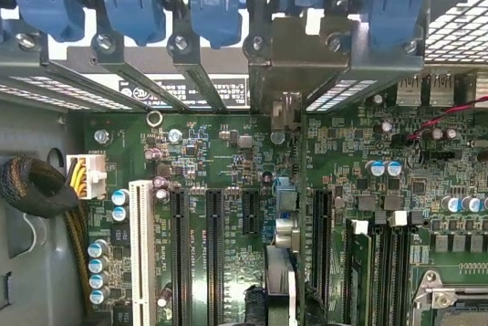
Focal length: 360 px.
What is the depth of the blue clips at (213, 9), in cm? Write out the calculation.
Actual span ≈ 1.1 cm
Edges: (191, 10), (238, 8)
Span in pixels = √((238 − 191)² + (10 − 8)²) = 47 px
Distance from the camera = focal length × actual span ÷ span in pixels = 360 × 1.1 ÷ 47 = 8.4 cm
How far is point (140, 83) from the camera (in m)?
0.13
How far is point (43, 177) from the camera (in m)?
0.16
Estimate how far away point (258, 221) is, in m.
0.20
